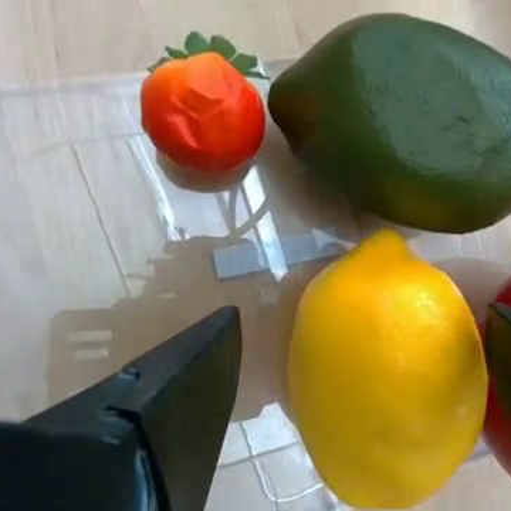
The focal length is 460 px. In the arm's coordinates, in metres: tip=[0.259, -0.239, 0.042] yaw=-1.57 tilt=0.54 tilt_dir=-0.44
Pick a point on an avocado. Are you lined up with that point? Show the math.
Avocado: pixel (413, 121)
Going straight down, the gripper lands at: (356, 335)
Gap right in the image ≈ 0.012 m
Gap up in the image ≈ 0.050 m
Image right, in the arm's axes = (cos(yaw), sin(yaw)) = (cos(-1.57), sin(-1.57)) = (0.001, -1.000)
Image up, in the arm's axes = (-sin(yaw), cos(yaw)) = (1.000, 0.001)
Move = gap right · image right + gap up · image up = 0.012 · (0.001, -1.000) + 0.050 · (1.000, 0.001) = (0.050, -0.012) m
Goal = tip + move = (0.259, -0.239) + (0.050, -0.012) = (0.309, -0.251) m
Length of the move = √(0.050² + (-0.012)²) = 0.051 m
Lined up (within 0.02 m)? 0.051 ≥ 0.02, so no
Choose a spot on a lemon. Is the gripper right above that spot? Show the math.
Lemon: pixel (386, 371)
Going straight down, the gripper lands at: (356, 335)
Gap right in the image ≈ 0.003 m
Gap up in the image ≈ -0.007 m
Image right, in the arm's axes = (cos(yaw), sin(yaw)) = (cos(-1.57), sin(-1.57)) = (0.001, -1.000)
Image up, in the arm's axes = (-sin(yaw), cos(yaw)) = (1.000, 0.001)
Move = gap right · image right + gap up · image up = 0.003 · (0.001, -1.000) + (-0.007) · (1.000, 0.001) = (-0.007, -0.003) m
Goal = tip + move = (0.259, -0.239) + (-0.007, -0.003) = (0.252, -0.242) m
Length of the move = √((-0.007)² + (-0.003)²) = 0.008 m
Lined up (within 0.02 m)? 0.008 < 0.02, so yes
